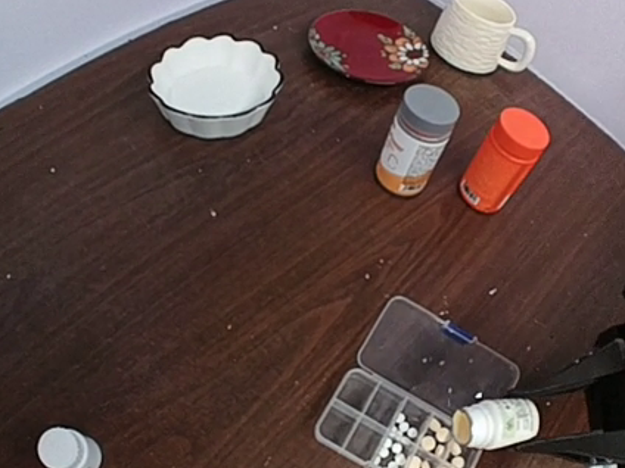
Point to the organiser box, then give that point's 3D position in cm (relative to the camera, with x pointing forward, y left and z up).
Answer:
(440, 355), at (40.4, -10.9, -10.2)

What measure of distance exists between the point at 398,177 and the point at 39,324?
35.3 centimetres

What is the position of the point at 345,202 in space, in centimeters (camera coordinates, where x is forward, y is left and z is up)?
(48.2, -3.2, 3.1)

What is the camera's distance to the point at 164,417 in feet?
1.146

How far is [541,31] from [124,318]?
0.702 meters

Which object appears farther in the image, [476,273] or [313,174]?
[313,174]

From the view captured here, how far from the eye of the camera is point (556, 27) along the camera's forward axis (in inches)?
25.69

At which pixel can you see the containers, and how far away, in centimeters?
[360, 421], 36.4 centimeters

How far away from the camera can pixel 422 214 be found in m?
0.489

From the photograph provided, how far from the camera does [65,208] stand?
1.433ft

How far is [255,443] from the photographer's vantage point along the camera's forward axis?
34.9cm

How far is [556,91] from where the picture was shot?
650 millimetres

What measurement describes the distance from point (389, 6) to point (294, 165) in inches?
14.46

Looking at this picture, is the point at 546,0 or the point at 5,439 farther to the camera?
the point at 546,0

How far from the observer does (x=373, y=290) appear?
43.4 centimetres

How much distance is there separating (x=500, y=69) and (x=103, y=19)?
536 mm

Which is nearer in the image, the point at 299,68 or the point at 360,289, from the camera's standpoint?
the point at 360,289

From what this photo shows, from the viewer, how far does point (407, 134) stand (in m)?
0.426

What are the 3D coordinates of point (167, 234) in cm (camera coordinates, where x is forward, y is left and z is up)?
(43.6, 13.1, 0.1)
